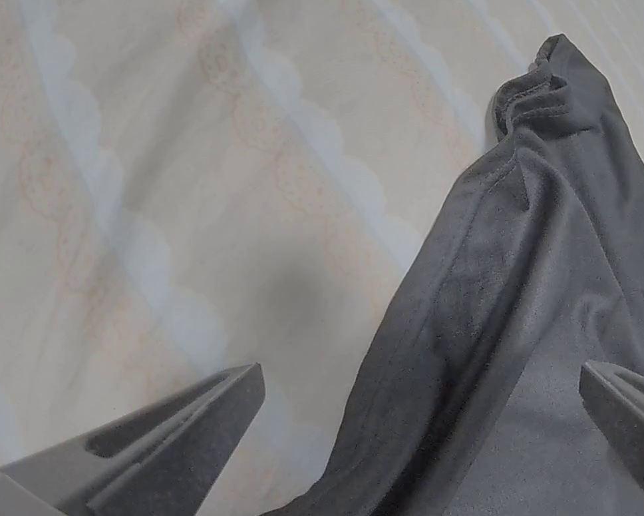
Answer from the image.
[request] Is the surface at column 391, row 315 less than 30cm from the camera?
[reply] Yes.
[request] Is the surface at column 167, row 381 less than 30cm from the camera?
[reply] Yes.
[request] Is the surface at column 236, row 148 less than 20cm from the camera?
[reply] Yes.
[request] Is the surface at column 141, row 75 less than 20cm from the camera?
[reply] Yes.
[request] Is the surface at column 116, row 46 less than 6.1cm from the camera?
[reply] No.
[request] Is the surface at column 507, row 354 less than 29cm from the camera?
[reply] Yes.
